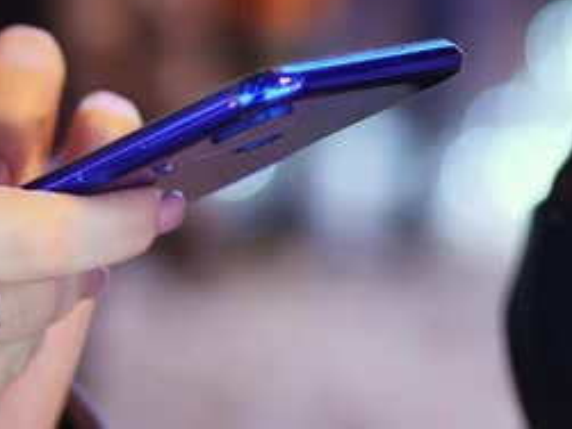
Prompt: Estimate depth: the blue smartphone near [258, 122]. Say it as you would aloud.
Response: Twenty-one inches

